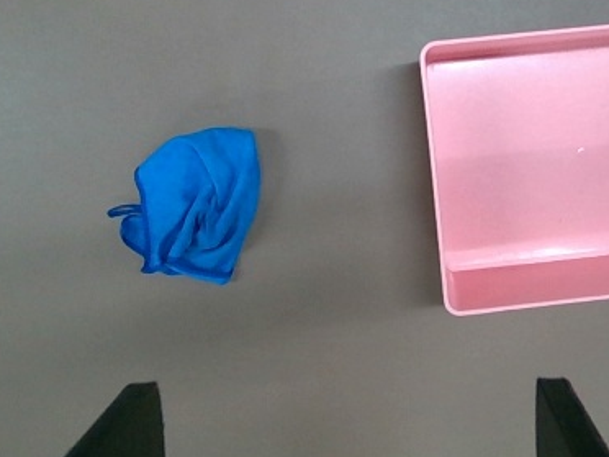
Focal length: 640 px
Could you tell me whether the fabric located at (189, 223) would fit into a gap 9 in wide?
Yes.
